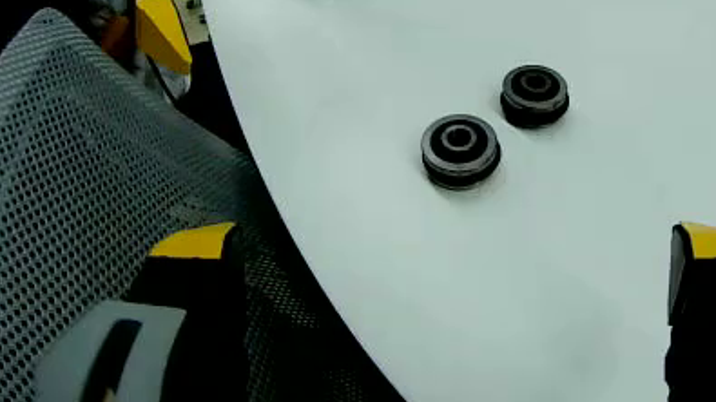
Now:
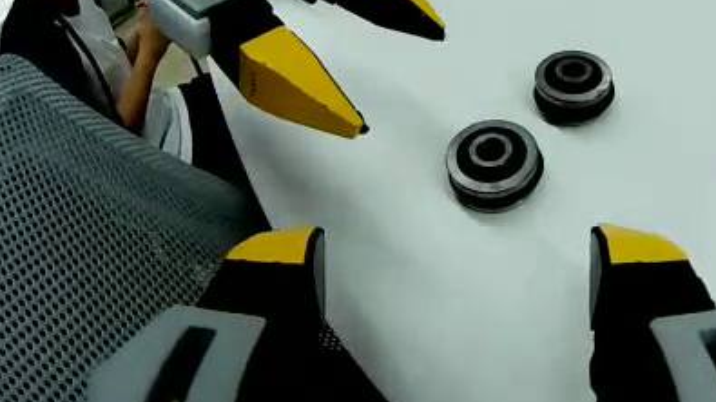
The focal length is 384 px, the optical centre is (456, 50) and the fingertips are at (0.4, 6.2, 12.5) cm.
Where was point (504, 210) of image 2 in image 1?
[465, 189]
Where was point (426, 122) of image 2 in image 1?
[405, 109]
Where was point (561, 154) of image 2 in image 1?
[517, 150]
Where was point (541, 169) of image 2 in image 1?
[498, 157]
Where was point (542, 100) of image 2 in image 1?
[506, 103]
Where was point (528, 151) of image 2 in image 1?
[489, 142]
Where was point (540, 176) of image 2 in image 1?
[497, 163]
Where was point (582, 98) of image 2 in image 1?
[540, 106]
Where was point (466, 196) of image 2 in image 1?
[435, 173]
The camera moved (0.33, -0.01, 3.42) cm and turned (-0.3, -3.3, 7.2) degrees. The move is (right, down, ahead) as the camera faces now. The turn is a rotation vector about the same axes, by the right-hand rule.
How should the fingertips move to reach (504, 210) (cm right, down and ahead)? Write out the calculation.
Match in image 1: (465, 189)
Lens distortion: too large to triangulate
Estimated depth: about 16.0 cm
Right of the camera: about 2.1 cm
Down from the camera: about 7.2 cm
Offset = (right, down, depth) - fingertips = (2.1, 7.2, 16.0) - (0.4, 6.2, 12.5) = (1.7, 1.0, 3.5) cm
Is that point where the fingertips would close? no
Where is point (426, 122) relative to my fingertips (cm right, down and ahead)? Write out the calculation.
Match in image 1: (405, 109)
Lens distortion: too large to triangulate
Estimated depth: about 21.4 cm
Right of the camera = (x - centre x) * depth / focal length = (426 - 456) * 21.4 / 384 = -1.7 cm
Down from the camera = (y - centre y) * depth / focal length = (122 - 50) * 21.4 / 384 = 4.0 cm
Offset = (right, down, depth) - fingertips = (-1.7, 4.0, 21.4) - (0.4, 6.2, 12.5) = (-2.1, -2.2, 8.9) cm
Is that point where the fingertips would close? no
